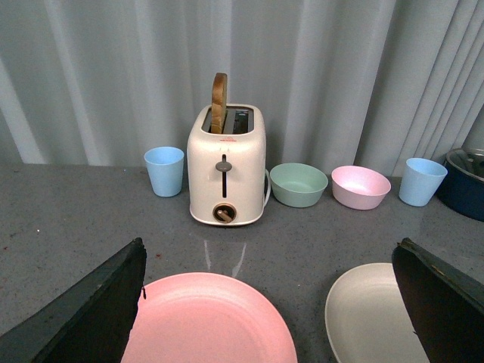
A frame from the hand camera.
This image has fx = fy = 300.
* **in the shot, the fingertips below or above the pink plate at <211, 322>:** Above.
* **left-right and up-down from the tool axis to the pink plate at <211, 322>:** Left by 5 centimetres, down by 28 centimetres.
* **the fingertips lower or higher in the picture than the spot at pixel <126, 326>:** Higher.
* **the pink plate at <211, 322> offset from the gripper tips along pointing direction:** 17 centimetres.
